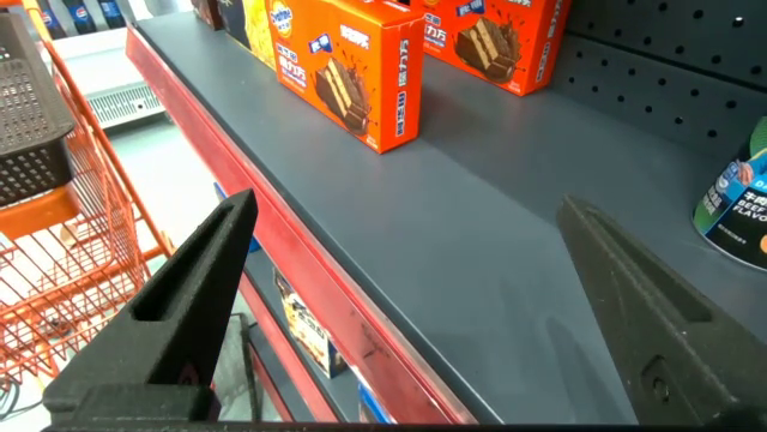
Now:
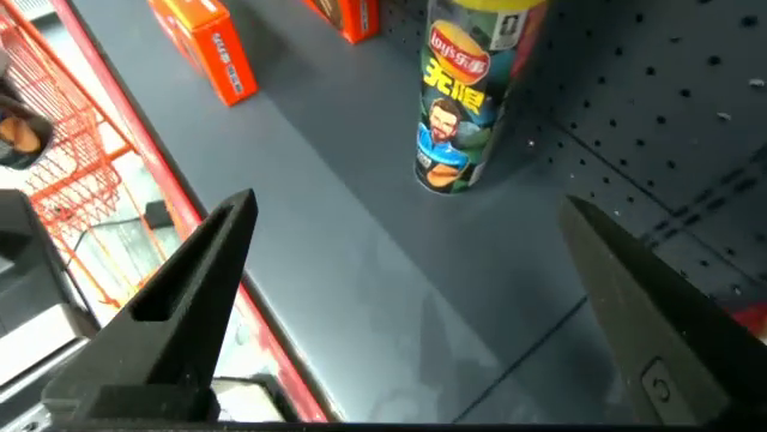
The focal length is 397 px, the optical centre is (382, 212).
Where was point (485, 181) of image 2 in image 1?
out of view
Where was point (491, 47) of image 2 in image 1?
out of view
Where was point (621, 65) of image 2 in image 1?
out of view
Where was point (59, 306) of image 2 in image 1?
out of view
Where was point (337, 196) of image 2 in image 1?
hidden
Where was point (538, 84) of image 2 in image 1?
out of view
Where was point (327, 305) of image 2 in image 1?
hidden
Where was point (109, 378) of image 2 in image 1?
on the gripper
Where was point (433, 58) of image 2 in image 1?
out of view
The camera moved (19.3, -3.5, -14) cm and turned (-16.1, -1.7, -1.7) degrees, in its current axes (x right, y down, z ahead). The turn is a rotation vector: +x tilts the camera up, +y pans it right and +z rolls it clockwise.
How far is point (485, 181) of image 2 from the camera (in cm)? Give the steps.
In image 1: out of view, so can't triangulate
Depth by eye ~ 40.6 cm
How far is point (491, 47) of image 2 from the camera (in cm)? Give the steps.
In image 1: out of view, so can't triangulate
Depth by eye ~ 23.0 cm
